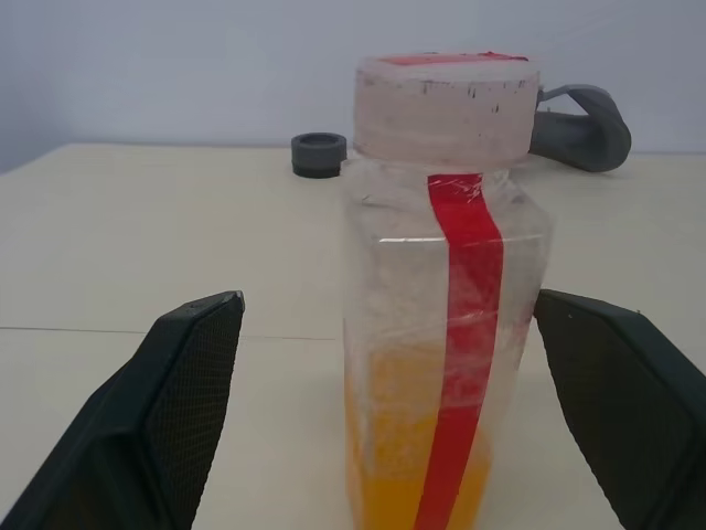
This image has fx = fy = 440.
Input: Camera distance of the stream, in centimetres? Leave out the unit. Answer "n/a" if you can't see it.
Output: n/a
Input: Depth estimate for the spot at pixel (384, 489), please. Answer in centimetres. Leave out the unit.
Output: 12.6
